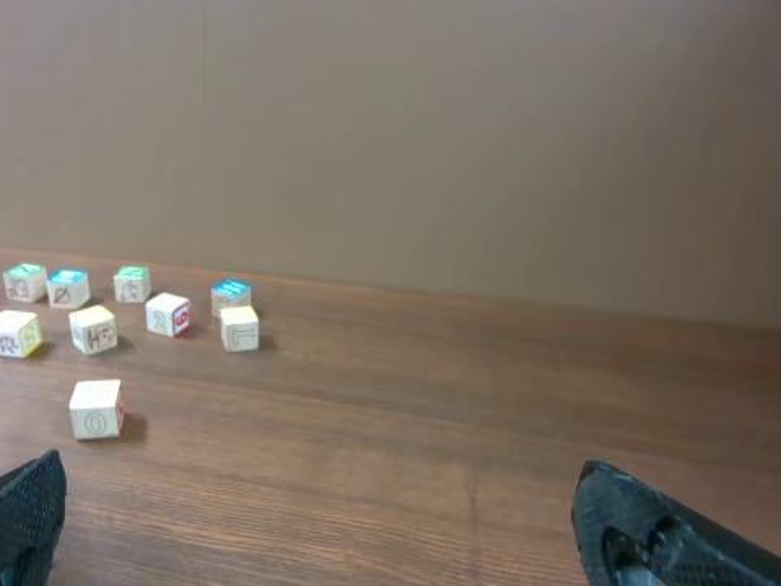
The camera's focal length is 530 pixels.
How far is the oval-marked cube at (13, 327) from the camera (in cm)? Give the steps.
True size: about 3.8 cm
Edge pixels: (13, 311), (13, 355)
Size in the image = 355 - 311 = 44 px
Distance = focal length * true size / size in the image = 530 * 3.8 / 44 = 45.8 cm
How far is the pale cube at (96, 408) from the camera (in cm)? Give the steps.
True size: about 3.8 cm
Edge pixels: (95, 382), (99, 437)
Size in the image = sqrt((99 - 95)^2 + (437 - 382)^2) = 55 px
Distance = focal length * true size / size in the image = 530 * 3.8 / 55 = 36.6 cm
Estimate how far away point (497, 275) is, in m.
0.614
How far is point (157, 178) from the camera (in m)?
0.624
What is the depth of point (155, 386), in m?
0.430
